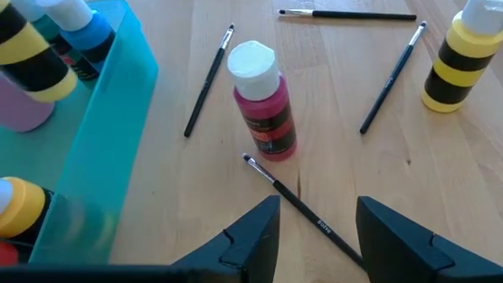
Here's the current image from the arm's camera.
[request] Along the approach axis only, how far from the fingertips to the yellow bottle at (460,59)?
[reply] 0.108 metres.
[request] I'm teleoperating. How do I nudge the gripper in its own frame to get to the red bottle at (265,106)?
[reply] 0.025 metres to the left, 0.024 metres up and 0.080 metres forward.
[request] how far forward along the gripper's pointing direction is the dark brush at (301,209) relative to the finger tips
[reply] 0.095 metres.
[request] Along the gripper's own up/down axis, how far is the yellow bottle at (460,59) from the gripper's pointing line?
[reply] 0.051 metres up.
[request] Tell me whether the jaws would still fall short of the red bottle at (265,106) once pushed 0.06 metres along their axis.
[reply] Yep.
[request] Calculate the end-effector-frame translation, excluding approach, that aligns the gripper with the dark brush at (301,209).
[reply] 0.002 metres to the left and 0.055 metres down.
